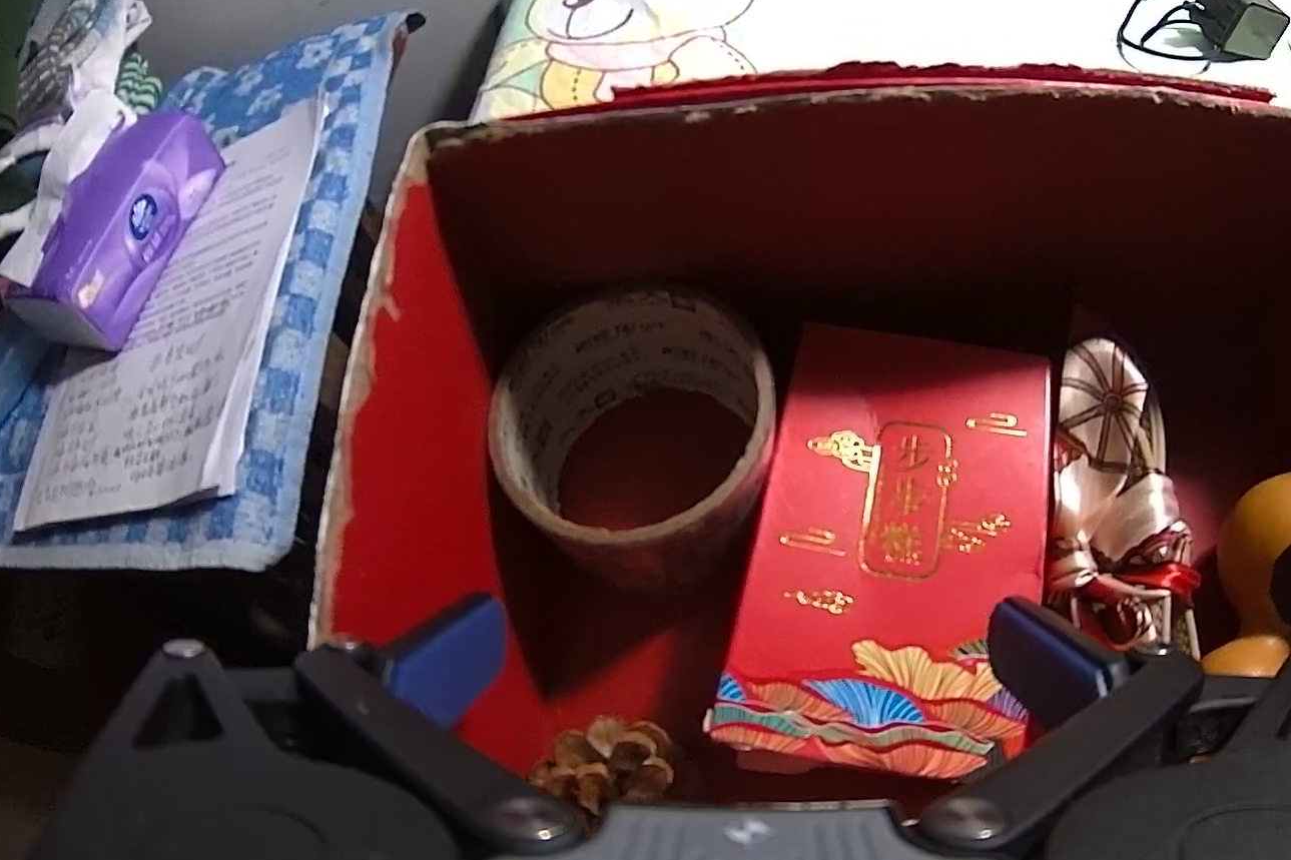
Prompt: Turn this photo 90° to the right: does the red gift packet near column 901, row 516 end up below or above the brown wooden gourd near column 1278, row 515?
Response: Above.

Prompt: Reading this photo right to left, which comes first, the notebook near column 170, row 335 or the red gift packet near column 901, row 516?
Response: The red gift packet.

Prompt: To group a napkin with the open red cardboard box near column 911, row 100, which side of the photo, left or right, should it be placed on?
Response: Right.

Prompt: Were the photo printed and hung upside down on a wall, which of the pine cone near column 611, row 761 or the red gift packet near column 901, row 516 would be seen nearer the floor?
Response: The red gift packet.

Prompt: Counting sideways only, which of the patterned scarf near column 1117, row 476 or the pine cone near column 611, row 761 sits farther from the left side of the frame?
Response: The patterned scarf.

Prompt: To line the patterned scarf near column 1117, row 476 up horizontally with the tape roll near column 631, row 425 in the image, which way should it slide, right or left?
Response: Left.

